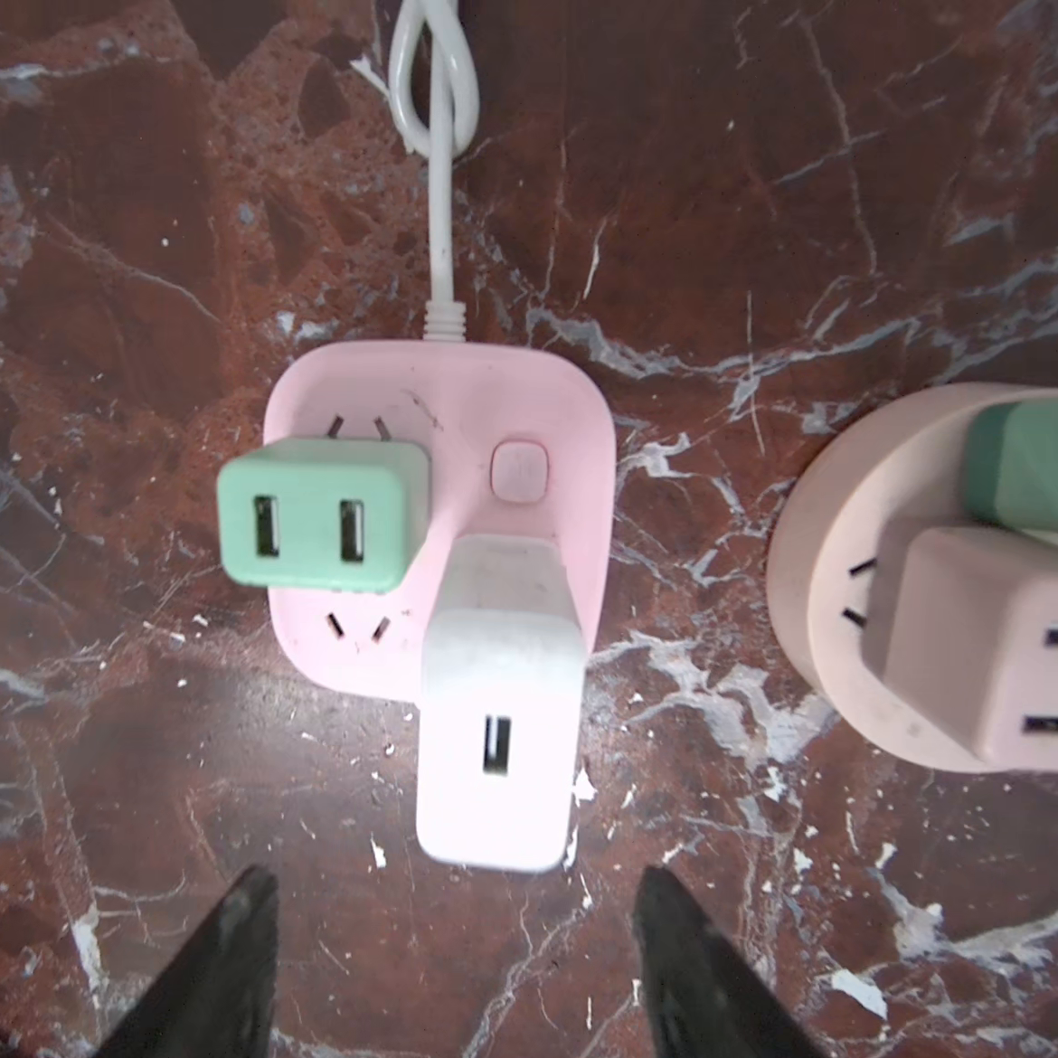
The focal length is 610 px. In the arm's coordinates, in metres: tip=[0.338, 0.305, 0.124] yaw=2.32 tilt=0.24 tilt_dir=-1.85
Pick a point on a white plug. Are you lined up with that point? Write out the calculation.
White plug: pixel (505, 646)
Spot straight below the gripper: (463, 763)
Gap right in the image ~ 0.008 m
Gap up in the image ~ 0.024 m
Image right, in the arm's axes = (cos(yaw), sin(yaw)) = (cos(2.32), sin(2.32)) = (-0.681, 0.732)
Image up, in the arm's axes = (-sin(yaw), cos(yaw)) = (-0.732, -0.681)
Move = gap right * image right + gap up * image up = 0.008 * (-0.681, 0.732) + 0.024 * (-0.732, -0.681) = (-0.023, -0.010) m
New position = tip + move = (0.338, 0.305) + (-0.023, -0.010) = (0.315, 0.295) m
Distance to move = sqrt((-0.023)**2 + (-0.010)**2) = 0.025 m
Lined up (within 0.02 m)? 0.025 >= 0.02, so no
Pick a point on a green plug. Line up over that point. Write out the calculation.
Green plug: pixel (324, 503)
Spot straight below the gripper: (463, 763)
Gap right in the image ~ -0.030 m
Gap up in the image ~ 0.048 m
Image right, in the arm's axes = (cos(yaw), sin(yaw)) = (cos(2.32), sin(2.32)) = (-0.681, 0.732)
Image up, in the arm's axes = (-sin(yaw), cos(yaw)) = (-0.732, -0.681)
Move = gap right * image right + gap up * image up = -0.030 * (-0.681, 0.732) + 0.048 * (-0.732, -0.681) = (-0.015, -0.055) m
New position = tip + move = (0.338, 0.305) + (-0.015, -0.055) = (0.323, 0.250) m
Distance to move = sqrt((-0.015)**2 + (-0.055)**2) = 0.057 m
Lined up to begin with (within 0.02 m)? 0.057 >= 0.02, so no
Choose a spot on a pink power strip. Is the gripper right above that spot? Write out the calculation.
Pink power strip: pixel (481, 401)
Spot straight below the gripper: (463, 763)
Gap right in the image ~ -0.002 m
Gap up in the image ~ 0.066 m
Image right, in the arm's axes = (cos(yaw), sin(yaw)) = (cos(2.32), sin(2.32)) = (-0.681, 0.732)
Image up, in the arm's axes = (-sin(yaw), cos(yaw)) = (-0.732, -0.681)
Move = gap right * image right + gap up * image up = -0.002 * (-0.681, 0.732) + 0.066 * (-0.732, -0.681) = (-0.047, -0.046) m
New position = tip + move = (0.338, 0.305) + (-0.047, -0.046) = (0.291, 0.259) m
Distance to move = sqrt((-0.047)**2 + (-0.046)**2) = 0.066 m
Lined up (within 0.02 m)? 0.066 >= 0.02, so no
